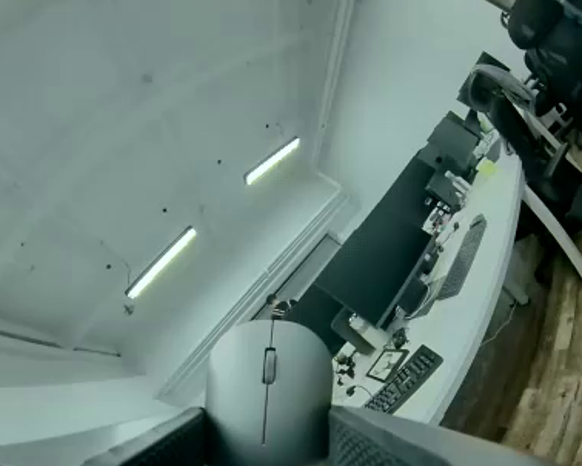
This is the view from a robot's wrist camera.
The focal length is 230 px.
1. Is the grey mouse at <265, 419> at a shallower depth than point <165, 242>? (Y/N)
Y
2. Q: distance between the grey mouse at <265, 419> and point <447, 316>?
0.83 m
3. Is point <128, 139> set back farther from the camera than point <228, 234>? (Y/N)
N
